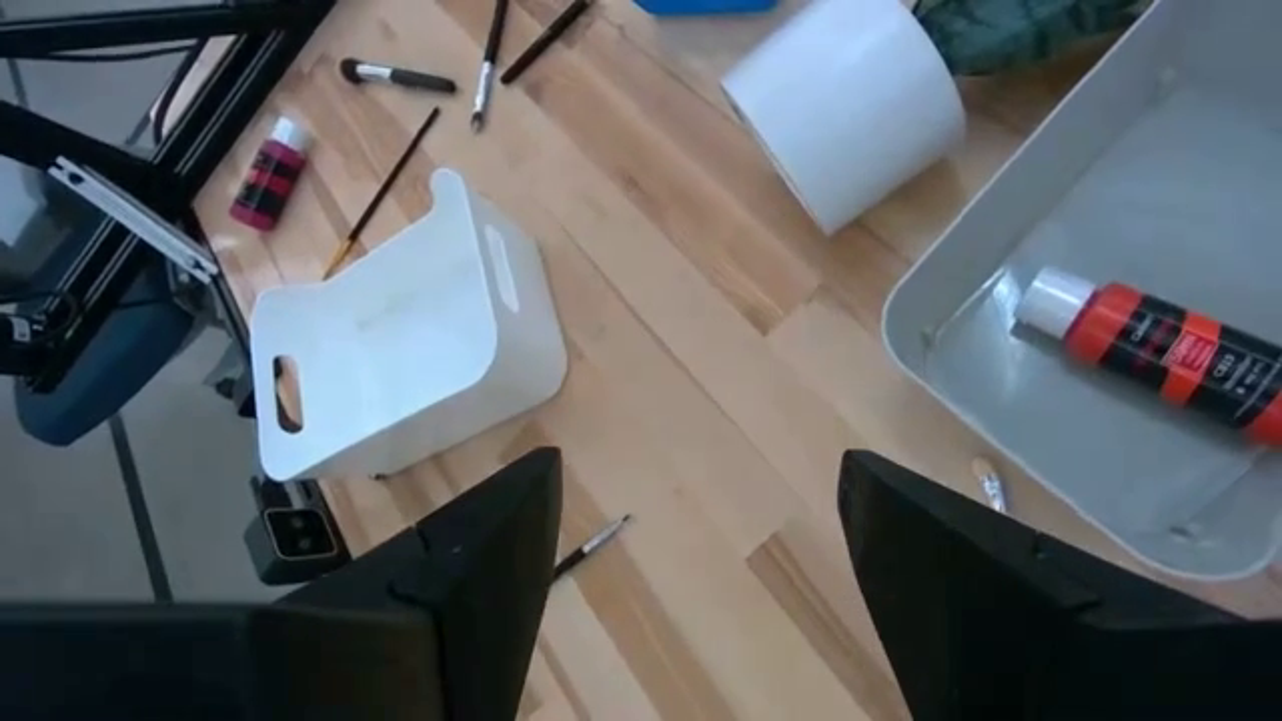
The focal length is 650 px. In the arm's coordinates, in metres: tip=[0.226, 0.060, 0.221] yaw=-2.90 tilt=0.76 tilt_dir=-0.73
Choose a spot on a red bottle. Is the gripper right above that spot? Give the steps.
Red bottle: pixel (1212, 369)
Where the gripper would land: (895, 509)
Gap right in the image ≈ 0.120 m
Gap up in the image ≈ 0.049 m
Image right, in the arm's axes = (cos(yaw), sin(yaw)) = (cos(-2.90), sin(-2.90)) = (-0.971, -0.239)
Image up, in the arm's axes = (-sin(yaw), cos(yaw)) = (0.239, -0.971)
Move = gap right · image right + gap up · image up = 0.120 · (-0.971, -0.239) + 0.049 · (0.239, -0.971) = (-0.105, -0.076) m
Target = tip + move = (0.226, 0.060) + (-0.105, -0.076) = (0.121, -0.016) m
Distance to move = √((-0.105)² + (-0.076)²) = 0.130 m
Lined up (within 0.02 m)? 0.130 ≥ 0.02, so no
